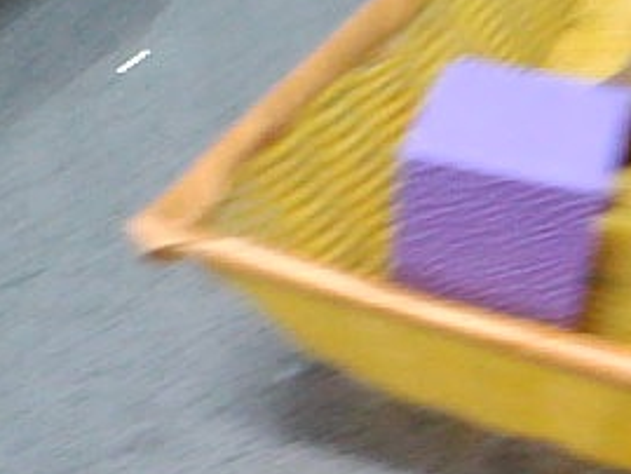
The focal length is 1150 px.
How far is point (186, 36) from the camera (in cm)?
53.0
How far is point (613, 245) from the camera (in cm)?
40.6
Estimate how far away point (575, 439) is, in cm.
31.3
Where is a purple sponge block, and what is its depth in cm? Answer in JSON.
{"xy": [512, 156], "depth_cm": 33.1}
